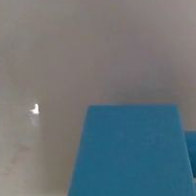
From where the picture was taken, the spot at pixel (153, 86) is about 0.093 metres away.
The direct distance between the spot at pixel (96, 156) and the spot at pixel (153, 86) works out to 0.031 metres.
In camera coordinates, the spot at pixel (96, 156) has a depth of 0.068 metres.
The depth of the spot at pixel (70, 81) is 0.094 metres.
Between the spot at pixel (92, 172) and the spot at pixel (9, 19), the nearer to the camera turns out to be the spot at pixel (92, 172).
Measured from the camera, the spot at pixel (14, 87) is 0.096 metres away.
